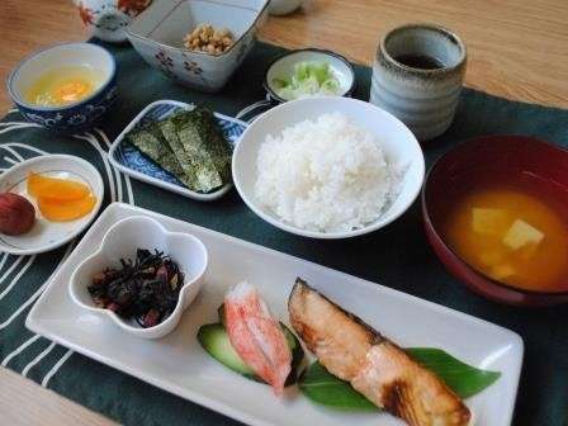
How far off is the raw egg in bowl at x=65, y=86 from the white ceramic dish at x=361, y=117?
About 9.0 inches

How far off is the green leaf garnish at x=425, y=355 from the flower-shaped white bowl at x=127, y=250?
About 7.6 inches

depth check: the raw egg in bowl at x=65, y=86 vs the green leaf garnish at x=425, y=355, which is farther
The raw egg in bowl

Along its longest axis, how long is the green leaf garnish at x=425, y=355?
About 4.3 inches

